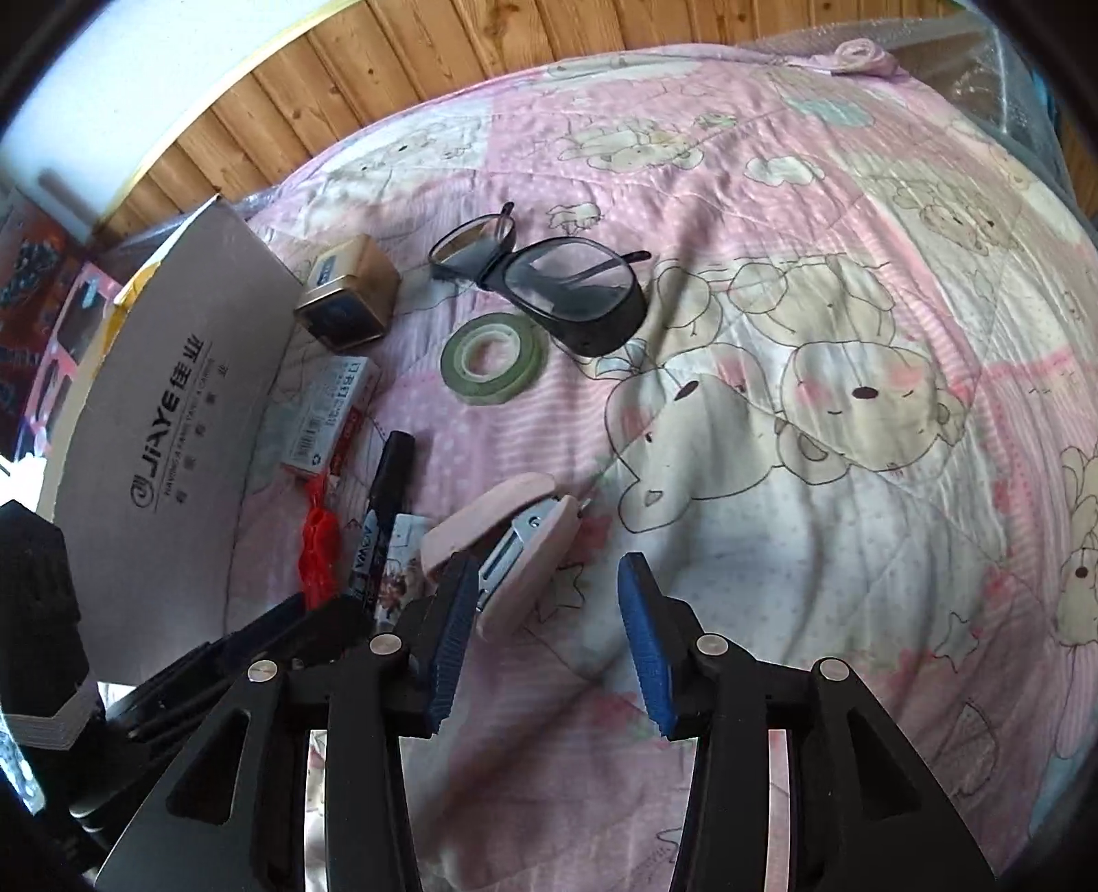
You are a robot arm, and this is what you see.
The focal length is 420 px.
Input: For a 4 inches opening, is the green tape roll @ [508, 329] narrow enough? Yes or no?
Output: Yes
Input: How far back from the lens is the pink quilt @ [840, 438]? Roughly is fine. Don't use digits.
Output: Six inches
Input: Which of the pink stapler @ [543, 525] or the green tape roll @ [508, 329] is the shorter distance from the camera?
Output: The pink stapler
